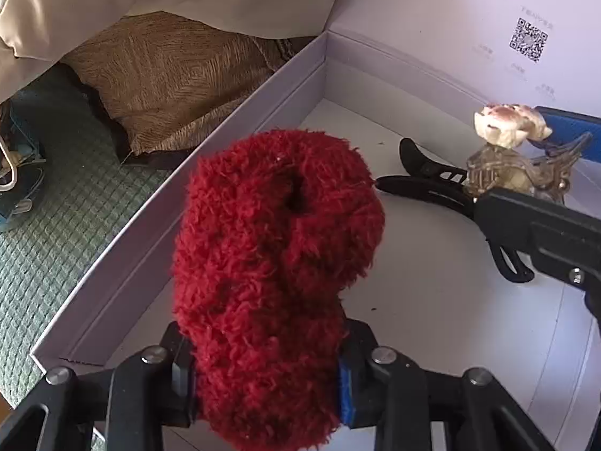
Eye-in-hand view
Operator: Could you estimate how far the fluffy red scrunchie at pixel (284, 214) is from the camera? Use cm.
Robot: 9.8 centimeters.
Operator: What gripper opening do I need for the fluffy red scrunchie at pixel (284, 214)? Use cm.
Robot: 5.0 centimeters.
